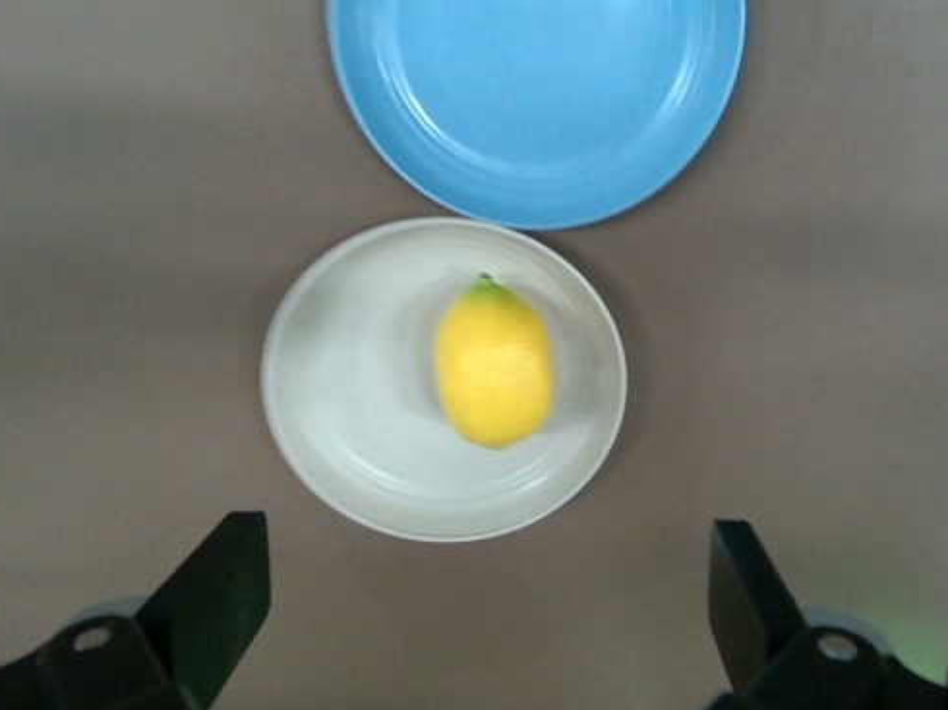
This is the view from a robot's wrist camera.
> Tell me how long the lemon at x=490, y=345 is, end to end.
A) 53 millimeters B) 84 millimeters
B
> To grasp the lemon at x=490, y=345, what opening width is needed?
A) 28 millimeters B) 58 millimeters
B
